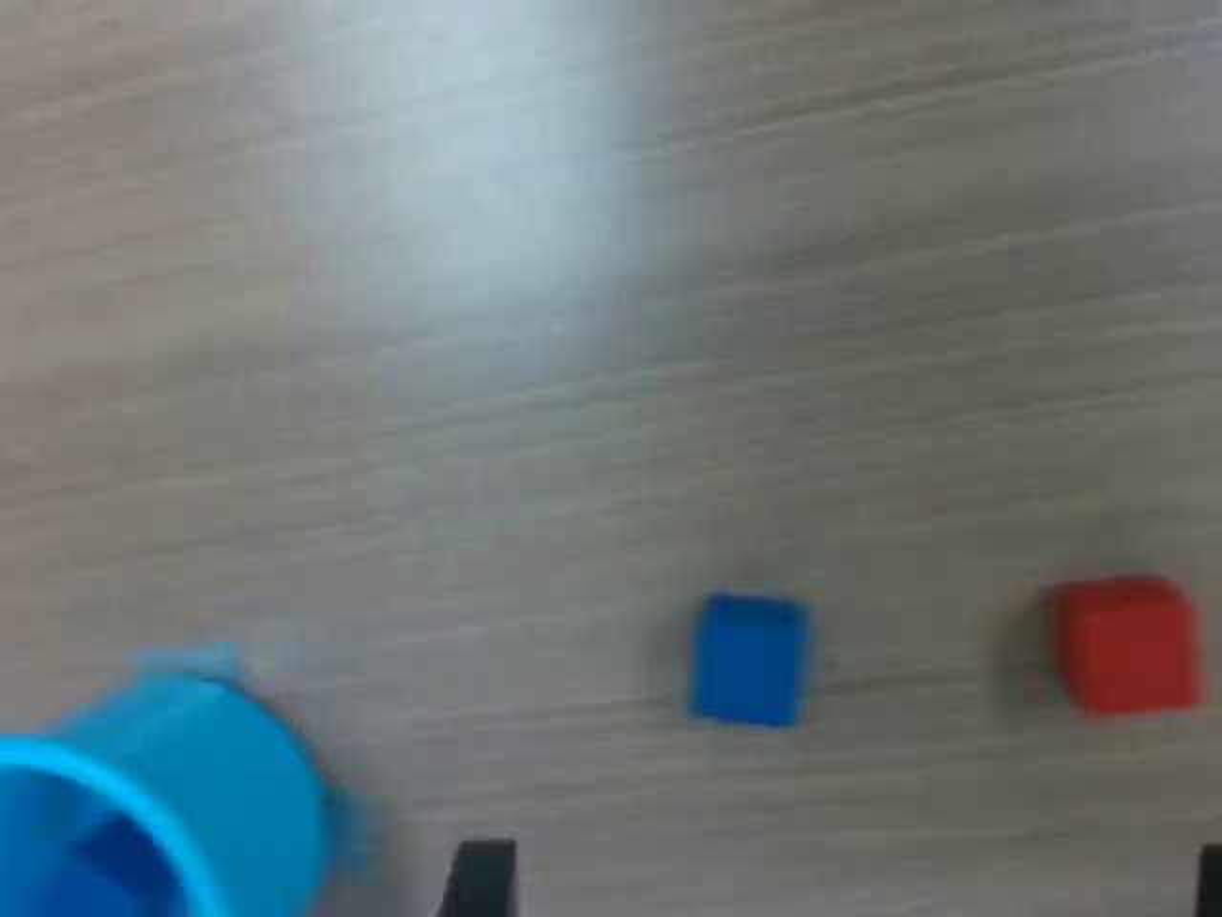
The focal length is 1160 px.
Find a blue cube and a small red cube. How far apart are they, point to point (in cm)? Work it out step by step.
Blue cube: at (753, 639), depth ≈ 27.7 cm
Small red cube: at (1127, 631), depth ≈ 26.5 cm
Gap across the image ≈ 8.2 cm
Depth gap = 27.7 - 26.5 = 1.2 cm
Total distance = sqrt(gap across the image^2 + depth gap^2) = sqrt(8.2^2 + 1.2^2) = 8.3 cm
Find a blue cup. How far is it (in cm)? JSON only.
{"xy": [180, 768], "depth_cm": 27.0}
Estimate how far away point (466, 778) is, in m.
0.321
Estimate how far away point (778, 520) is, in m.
0.299
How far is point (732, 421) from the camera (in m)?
0.297
